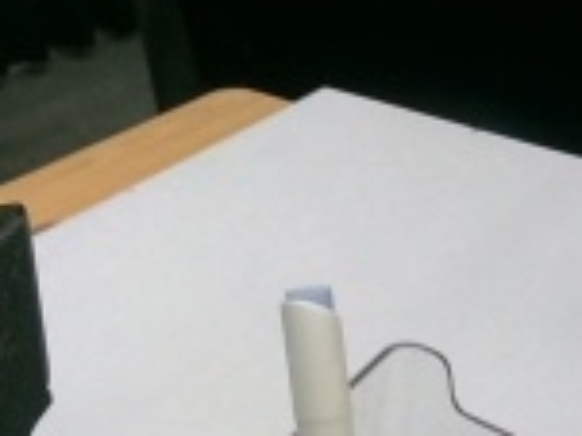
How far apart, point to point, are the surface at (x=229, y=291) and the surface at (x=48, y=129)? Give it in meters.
1.926 m

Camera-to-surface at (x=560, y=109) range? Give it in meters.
0.876 m

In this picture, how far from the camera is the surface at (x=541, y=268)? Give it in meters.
0.428 m

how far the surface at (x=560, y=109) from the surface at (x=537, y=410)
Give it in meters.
0.602 m

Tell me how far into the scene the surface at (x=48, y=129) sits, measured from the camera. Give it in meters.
2.230 m

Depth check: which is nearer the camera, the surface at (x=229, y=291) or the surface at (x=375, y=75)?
the surface at (x=229, y=291)

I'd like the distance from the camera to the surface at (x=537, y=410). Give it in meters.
0.335 m

